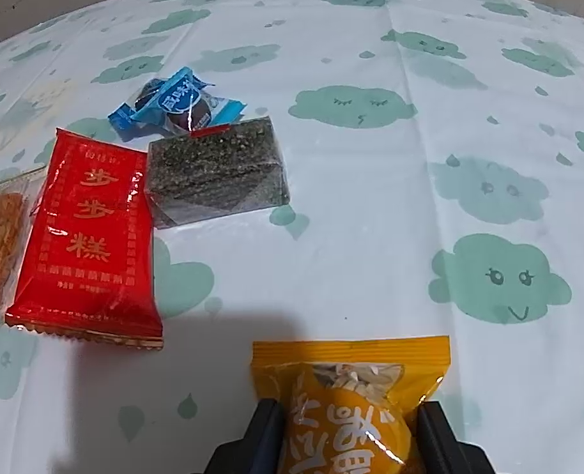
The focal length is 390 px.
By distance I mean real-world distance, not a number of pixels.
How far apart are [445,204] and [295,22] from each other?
9.17 inches

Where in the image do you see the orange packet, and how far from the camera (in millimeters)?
(349, 427), 92 millimeters

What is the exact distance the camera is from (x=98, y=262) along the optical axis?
5.34 inches

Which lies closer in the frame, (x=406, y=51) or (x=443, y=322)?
(x=443, y=322)

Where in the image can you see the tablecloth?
[547, 184]

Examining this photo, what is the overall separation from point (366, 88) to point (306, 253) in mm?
131

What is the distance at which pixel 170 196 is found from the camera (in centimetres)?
15.9

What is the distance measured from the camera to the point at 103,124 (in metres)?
0.24

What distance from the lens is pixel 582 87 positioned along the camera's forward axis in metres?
0.25

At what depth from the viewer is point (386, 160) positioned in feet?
0.63

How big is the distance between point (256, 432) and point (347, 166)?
13.4 centimetres

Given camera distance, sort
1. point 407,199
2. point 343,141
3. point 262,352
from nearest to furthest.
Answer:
point 262,352, point 407,199, point 343,141

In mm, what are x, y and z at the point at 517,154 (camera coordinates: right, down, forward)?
(124, -51, 193)

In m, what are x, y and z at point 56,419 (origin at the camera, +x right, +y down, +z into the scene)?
(-0.097, 0.066, 0.124)

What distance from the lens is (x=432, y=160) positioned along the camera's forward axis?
0.19m

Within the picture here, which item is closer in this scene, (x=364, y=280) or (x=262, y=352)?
(x=262, y=352)

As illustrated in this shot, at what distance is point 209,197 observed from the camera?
164 millimetres

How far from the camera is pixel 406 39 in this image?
28.2 centimetres

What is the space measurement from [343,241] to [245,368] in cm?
6.5
